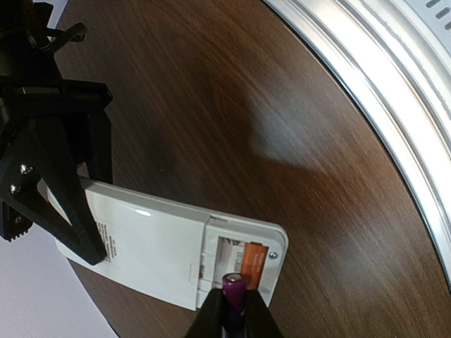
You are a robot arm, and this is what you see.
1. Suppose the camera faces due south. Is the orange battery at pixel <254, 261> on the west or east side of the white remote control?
west
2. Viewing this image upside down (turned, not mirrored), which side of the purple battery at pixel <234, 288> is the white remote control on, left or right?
right
